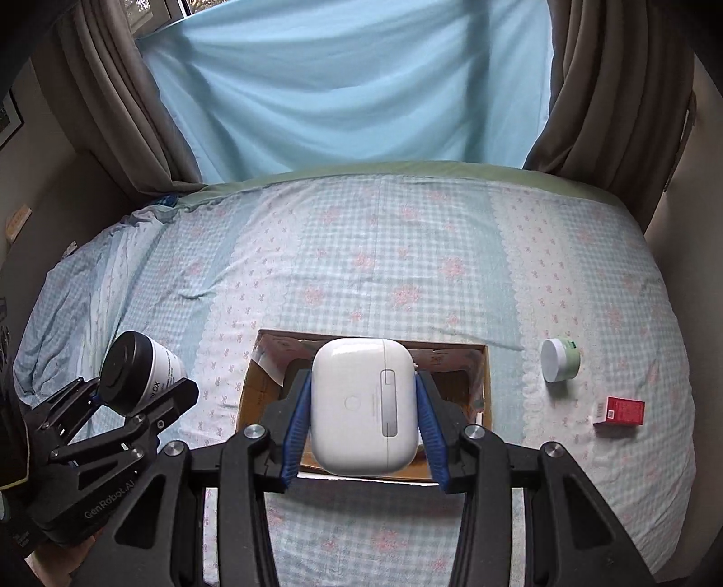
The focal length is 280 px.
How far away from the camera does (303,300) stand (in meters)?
0.507

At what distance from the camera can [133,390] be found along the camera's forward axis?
114 mm

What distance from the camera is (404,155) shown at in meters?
0.852

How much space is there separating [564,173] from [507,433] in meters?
0.722

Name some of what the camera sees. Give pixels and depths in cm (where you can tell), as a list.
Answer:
- checked bedsheet (384, 270): 50.9 cm
- red carton (622, 411)
- white earbud case (363, 406): 10.0 cm
- blue sheet (353, 90): 65.7 cm
- black lid (129, 370): 11.5 cm
- small white-and-green jar (561, 361): 32.2 cm

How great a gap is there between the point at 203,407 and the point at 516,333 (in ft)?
1.877

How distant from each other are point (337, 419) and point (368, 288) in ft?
1.328

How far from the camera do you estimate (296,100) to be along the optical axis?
0.694 m

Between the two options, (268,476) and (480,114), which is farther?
(480,114)

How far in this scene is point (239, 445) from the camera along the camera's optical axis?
66 millimetres

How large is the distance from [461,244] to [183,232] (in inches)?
30.24

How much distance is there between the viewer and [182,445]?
6.2 centimetres

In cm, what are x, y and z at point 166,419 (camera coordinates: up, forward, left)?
(-6.3, 12.1, 11.3)

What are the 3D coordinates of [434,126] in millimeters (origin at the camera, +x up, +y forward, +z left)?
(591, 734, -233)

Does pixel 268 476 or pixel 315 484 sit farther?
pixel 315 484

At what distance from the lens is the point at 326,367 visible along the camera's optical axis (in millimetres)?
109

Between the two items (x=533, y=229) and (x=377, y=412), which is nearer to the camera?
(x=377, y=412)

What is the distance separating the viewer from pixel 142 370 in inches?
4.68
